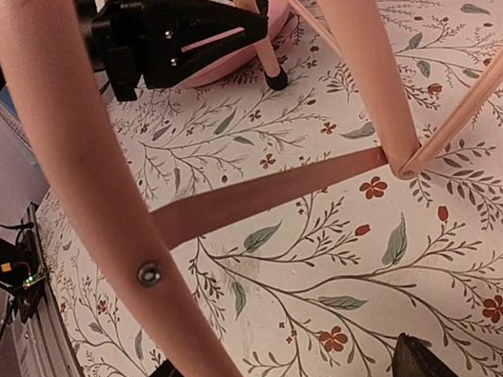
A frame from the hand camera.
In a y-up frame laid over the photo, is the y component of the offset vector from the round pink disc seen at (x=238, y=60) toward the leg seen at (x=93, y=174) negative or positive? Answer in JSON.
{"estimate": "negative"}
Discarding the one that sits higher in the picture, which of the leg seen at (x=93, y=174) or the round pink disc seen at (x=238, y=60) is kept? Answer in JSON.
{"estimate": "the leg"}
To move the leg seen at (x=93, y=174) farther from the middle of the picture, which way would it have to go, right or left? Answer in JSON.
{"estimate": "left"}
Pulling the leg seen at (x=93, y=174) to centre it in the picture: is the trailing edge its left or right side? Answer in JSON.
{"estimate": "left"}
